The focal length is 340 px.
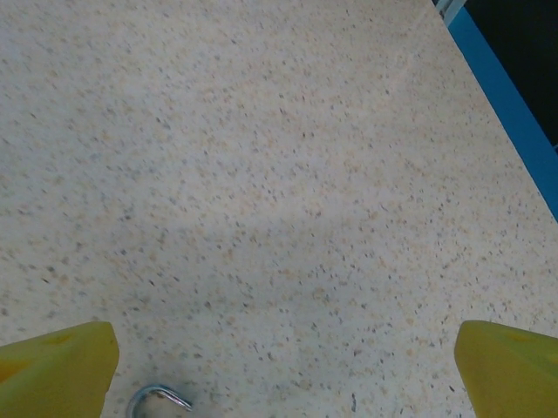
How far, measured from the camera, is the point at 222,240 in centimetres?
19.3

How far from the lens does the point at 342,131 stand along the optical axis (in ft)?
0.84

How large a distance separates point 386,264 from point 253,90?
0.16 metres

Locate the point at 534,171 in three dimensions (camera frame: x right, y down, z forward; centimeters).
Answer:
(22.8, -3.6, 30.3)

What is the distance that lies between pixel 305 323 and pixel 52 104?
7.94 inches

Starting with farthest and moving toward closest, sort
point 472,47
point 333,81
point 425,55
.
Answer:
point 472,47, point 425,55, point 333,81

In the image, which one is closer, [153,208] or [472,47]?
[153,208]

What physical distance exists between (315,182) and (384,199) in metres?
0.05

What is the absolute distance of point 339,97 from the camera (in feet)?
0.91

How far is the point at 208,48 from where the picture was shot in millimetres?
267

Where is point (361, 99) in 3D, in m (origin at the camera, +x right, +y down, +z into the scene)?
(0.067, -0.093, 0.281)

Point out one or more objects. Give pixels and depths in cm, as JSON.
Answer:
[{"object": "table", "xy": [262, 174], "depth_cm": 22.1}]

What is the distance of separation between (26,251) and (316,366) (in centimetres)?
15.5

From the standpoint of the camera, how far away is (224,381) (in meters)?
0.16

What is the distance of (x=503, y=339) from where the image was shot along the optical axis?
7.7cm

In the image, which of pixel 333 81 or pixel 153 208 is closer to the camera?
pixel 153 208

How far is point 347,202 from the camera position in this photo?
226 millimetres

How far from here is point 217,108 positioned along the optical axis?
239 mm
